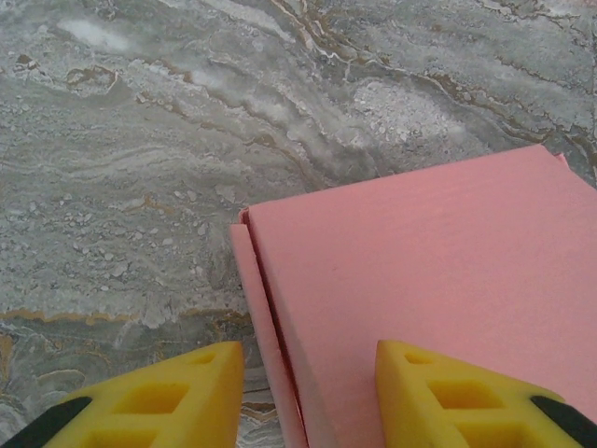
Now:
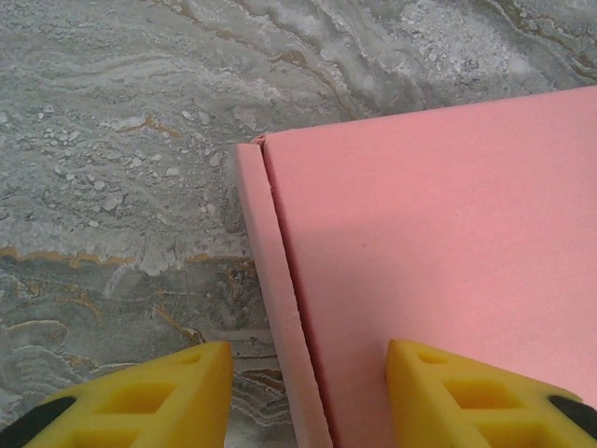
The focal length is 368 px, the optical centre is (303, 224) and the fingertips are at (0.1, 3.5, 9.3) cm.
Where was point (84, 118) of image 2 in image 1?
[96, 202]
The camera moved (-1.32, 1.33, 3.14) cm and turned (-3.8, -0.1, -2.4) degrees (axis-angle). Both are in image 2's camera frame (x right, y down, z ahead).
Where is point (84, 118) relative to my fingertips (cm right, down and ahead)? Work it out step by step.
Same point in image 1: (96, 202)
Lens distortion: small
Corrected for the turn = (96, 202) rotated by (3.8, 0.1, 2.4) degrees = (97, 169)
Parallax in y = 169 - 118 = 51 px
Pixels from centre = 169 - 224 = -55 px
Depth = (focal length * move down - pixels from centre * move ahead) / parallax = (368 * 1.33 - (-55) * 3.14) / 51 = (489.44 - (-172.7)) / 51 = 662.14 / 51 = 13.0 cm
Right of the camera = (x - centre x) * depth / focal length = (84 - 303) * 13.0 / 368 = -7.7 cm
Down from the camera = (y - centre y) * depth / focal length = (118 - 224) * 13.0 / 368 = -3.7 cm
Offset = (right, down, depth) - fingertips = (-7.7, -3.7, 13.0) - (0.1, 3.5, 9.3) = (-7.8, -7.2, 3.7) cm
If I closed now, would that point be between the fingertips? no
